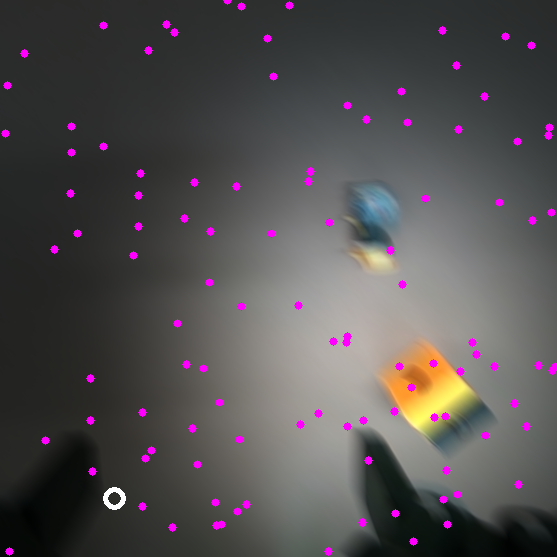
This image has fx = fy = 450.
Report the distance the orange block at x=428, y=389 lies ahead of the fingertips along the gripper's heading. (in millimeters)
299 millimeters
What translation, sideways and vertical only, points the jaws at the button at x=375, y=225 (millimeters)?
132 millimeters to the right / 81 millimeters up
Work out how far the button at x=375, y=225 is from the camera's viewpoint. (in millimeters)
450 millimeters
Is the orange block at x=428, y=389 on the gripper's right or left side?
right
